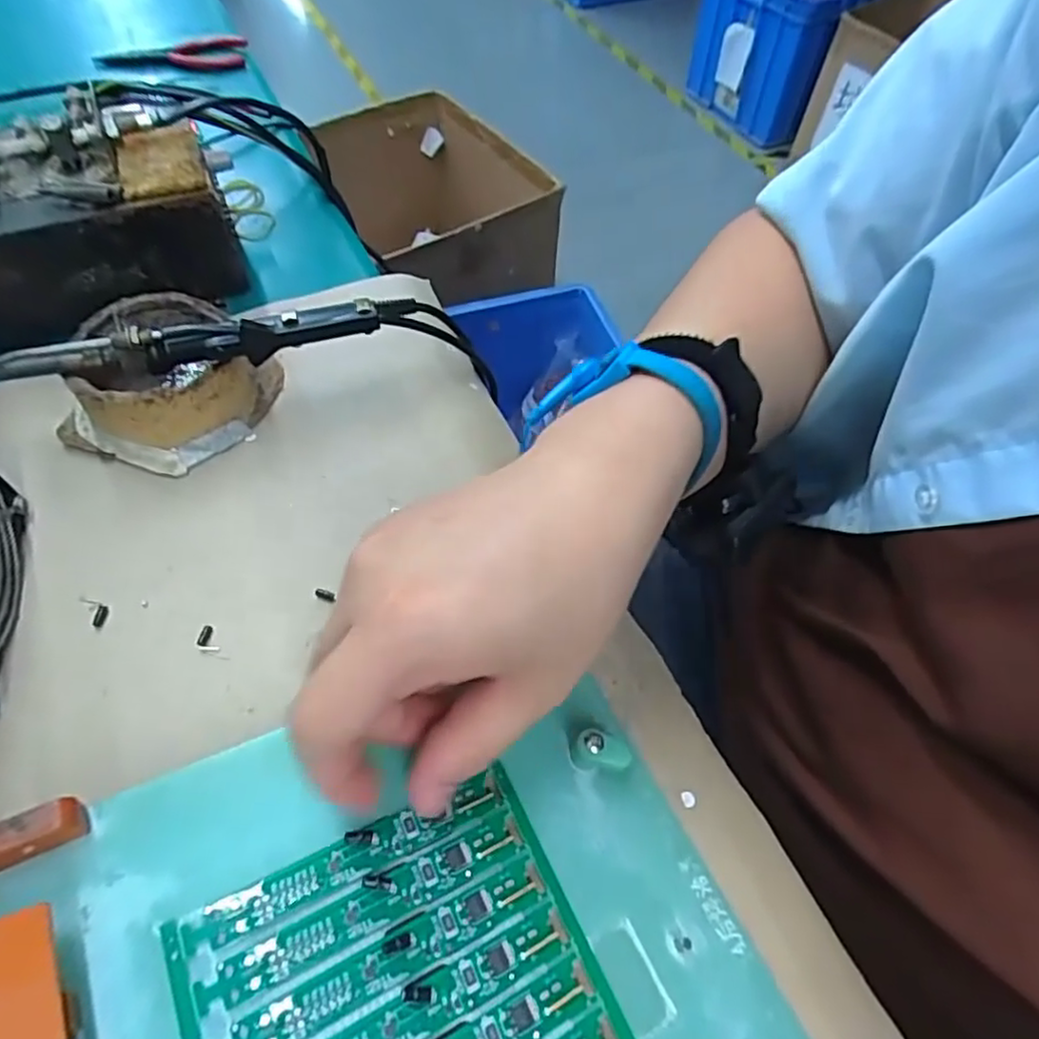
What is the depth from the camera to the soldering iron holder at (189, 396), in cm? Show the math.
Opposite edges: (65, 384), (284, 384)
Real span across the line of sight ≈ 11.7 cm
Span in the image = 284 - 65 = 219 px
Focal length ≈ 660 px
Depth = focal length × real span / span in the image = 660 × 11.7 / 219 = 35.3 cm
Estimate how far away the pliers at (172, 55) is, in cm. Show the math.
Opposite edges: (94, 57), (245, 57)
Real span across the line of sight ≈ 13.5 cm
Span in the image = 245 - 94 = 151 px
Depth = focal length × real span / span in the image = 660 × 13.5 / 151 = 59.0 cm
